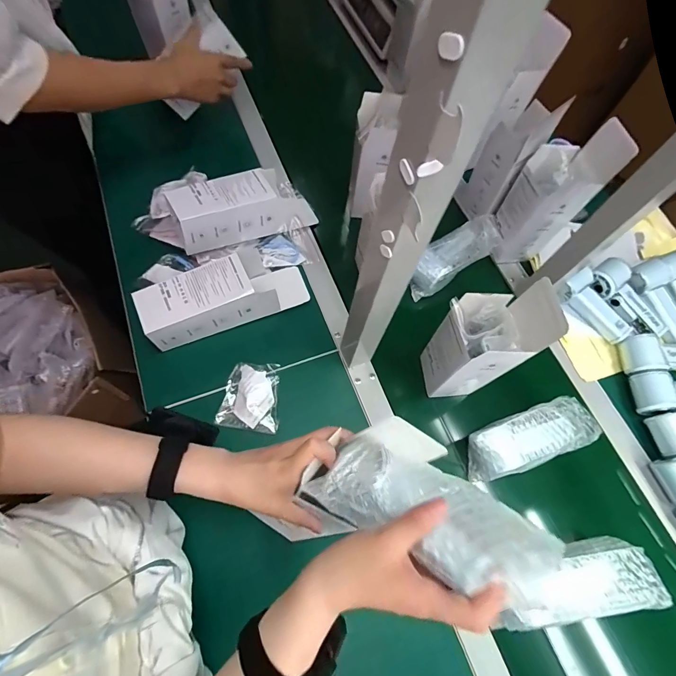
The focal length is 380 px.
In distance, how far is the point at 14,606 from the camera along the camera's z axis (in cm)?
19.5

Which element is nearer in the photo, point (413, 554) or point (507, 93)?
point (413, 554)

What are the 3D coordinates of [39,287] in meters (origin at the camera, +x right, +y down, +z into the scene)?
(-0.788, -0.134, 0.994)

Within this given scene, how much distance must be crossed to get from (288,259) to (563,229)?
473 mm

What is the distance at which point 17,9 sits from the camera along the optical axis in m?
0.496

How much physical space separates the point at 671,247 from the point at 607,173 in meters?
0.294

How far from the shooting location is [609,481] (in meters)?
0.636

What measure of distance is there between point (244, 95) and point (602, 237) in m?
0.655

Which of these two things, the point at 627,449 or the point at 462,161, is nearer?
the point at 462,161

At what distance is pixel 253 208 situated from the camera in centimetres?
61.3

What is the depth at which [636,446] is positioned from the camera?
0.581 meters

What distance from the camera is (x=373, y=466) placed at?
32.8cm

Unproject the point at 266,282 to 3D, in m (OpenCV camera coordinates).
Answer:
(-0.121, -0.094, 0.634)

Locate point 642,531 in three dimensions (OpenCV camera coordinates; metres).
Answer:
(0.479, 0.304, 0.593)

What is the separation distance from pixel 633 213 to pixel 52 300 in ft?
3.915

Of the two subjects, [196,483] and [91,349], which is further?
[91,349]

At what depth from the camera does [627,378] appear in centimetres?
60.8

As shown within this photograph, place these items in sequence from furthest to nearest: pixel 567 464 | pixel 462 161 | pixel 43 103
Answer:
pixel 567 464 > pixel 43 103 > pixel 462 161

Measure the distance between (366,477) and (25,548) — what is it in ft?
0.758

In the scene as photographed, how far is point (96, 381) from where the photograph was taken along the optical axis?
0.902 meters

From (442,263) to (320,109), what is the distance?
1224 millimetres

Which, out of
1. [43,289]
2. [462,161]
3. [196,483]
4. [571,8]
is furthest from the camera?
[43,289]

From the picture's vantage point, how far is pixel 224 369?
0.617 metres
